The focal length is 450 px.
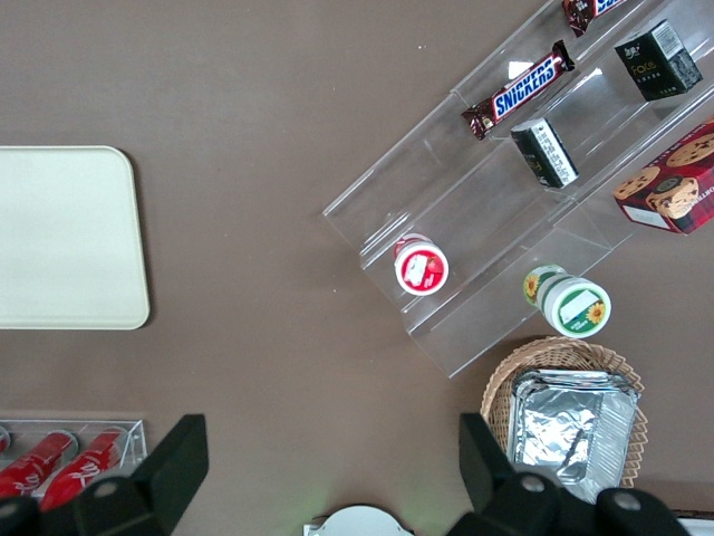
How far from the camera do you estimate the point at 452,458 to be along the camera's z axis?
69.2 cm

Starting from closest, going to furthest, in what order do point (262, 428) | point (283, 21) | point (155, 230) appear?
point (283, 21) → point (155, 230) → point (262, 428)

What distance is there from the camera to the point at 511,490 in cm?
9.8

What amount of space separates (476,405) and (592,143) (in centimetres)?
40.3

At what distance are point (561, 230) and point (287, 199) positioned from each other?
35.5cm

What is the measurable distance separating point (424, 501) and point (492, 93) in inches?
24.47

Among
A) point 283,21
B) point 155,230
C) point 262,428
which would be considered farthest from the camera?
point 262,428

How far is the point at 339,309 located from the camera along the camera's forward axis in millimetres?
637

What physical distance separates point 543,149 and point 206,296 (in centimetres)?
47.8

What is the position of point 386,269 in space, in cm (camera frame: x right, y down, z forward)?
(3.0, 0.7, 59.5)

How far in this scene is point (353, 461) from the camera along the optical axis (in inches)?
27.59

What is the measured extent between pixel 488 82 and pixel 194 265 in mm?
461

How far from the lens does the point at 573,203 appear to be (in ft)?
1.767

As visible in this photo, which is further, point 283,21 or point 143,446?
point 143,446

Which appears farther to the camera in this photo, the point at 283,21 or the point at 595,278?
the point at 595,278

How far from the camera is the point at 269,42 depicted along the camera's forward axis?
0.551 metres

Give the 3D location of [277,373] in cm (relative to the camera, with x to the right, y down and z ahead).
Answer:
(-13.0, 16.4, 66.7)

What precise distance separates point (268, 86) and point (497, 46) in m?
0.288

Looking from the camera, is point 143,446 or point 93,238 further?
point 143,446

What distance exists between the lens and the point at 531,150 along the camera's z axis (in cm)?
43.6

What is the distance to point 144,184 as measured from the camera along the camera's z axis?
23.68 inches

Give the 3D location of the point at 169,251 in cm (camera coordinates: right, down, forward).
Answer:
(-27.4, -1.8, 62.4)

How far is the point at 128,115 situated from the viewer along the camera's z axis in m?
0.581
